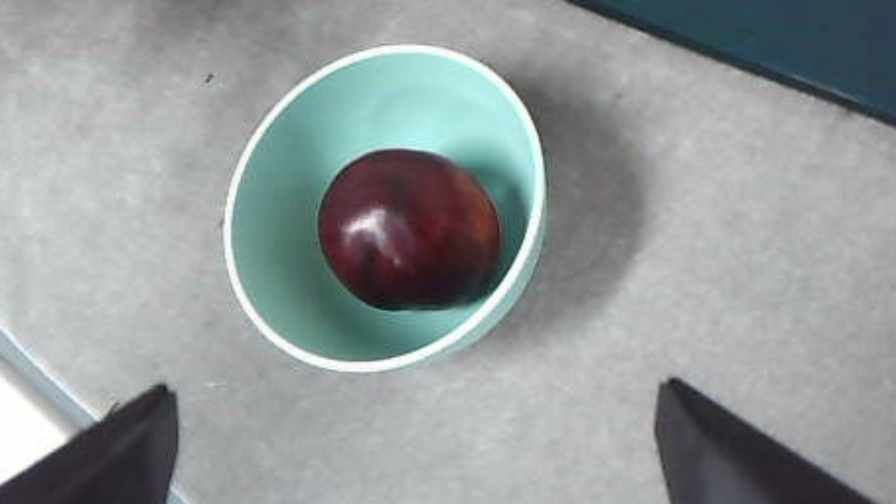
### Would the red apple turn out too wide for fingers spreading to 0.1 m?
nope

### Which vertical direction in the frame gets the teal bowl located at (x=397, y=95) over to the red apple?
down

